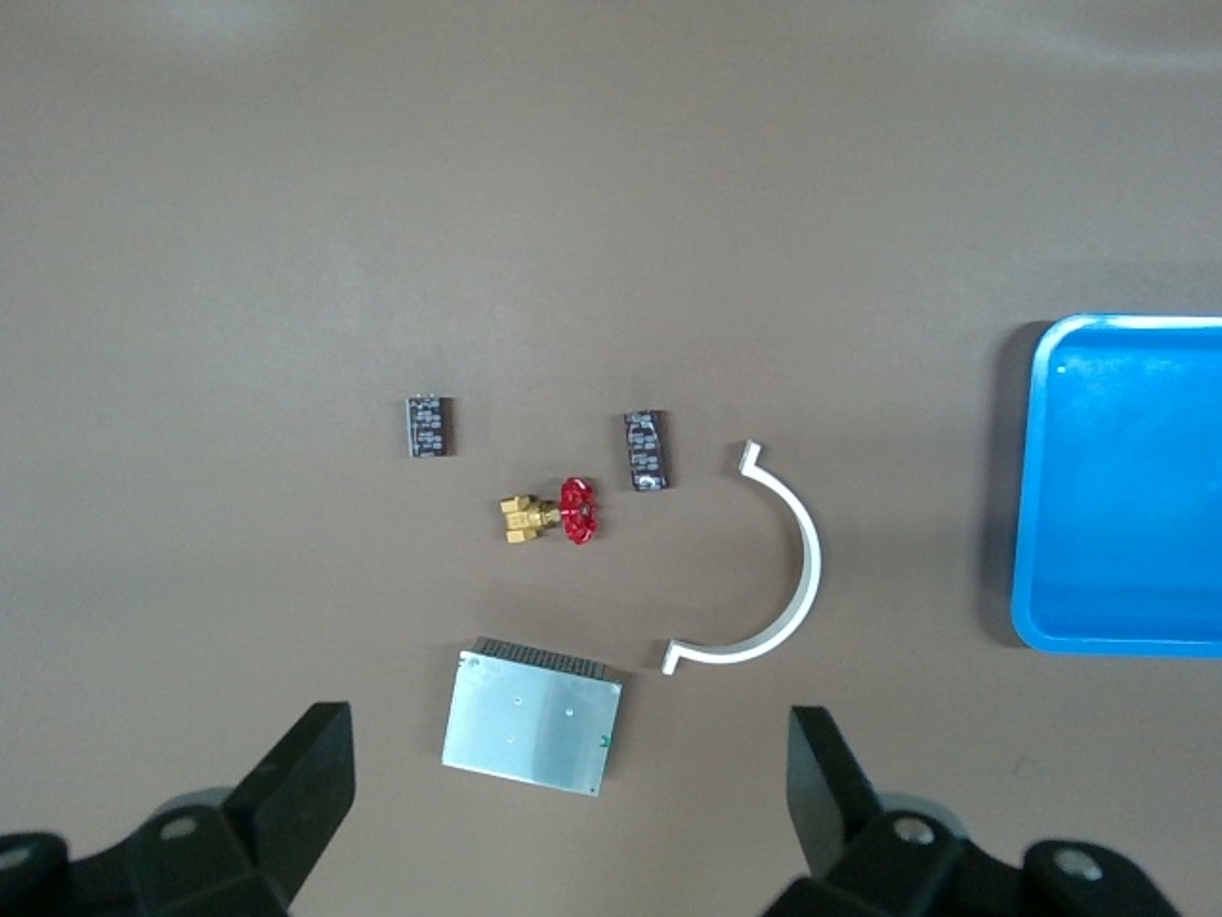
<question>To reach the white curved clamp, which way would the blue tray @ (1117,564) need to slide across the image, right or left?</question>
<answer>left</answer>
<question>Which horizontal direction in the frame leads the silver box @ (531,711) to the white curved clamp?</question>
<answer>right</answer>
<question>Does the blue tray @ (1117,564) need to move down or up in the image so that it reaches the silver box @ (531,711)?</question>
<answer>down</answer>
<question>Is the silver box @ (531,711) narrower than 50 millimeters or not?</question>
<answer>no</answer>
